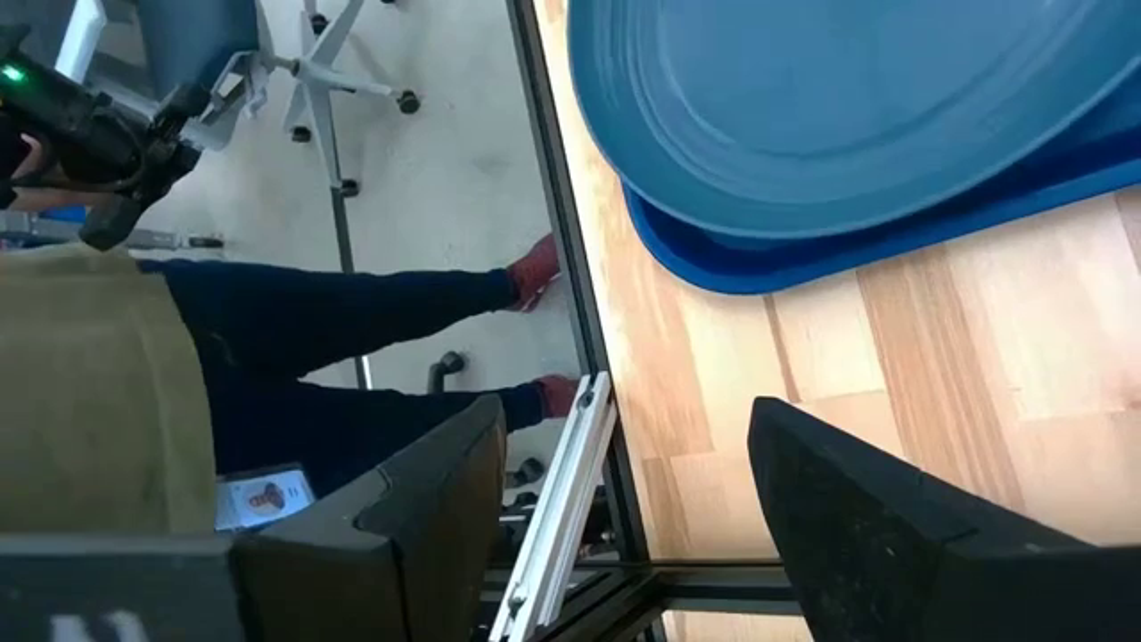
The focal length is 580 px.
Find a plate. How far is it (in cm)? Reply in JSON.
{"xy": [794, 118], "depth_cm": 27.6}
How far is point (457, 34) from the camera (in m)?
1.80
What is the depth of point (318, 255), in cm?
229.5
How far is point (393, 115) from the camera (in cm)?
200.4
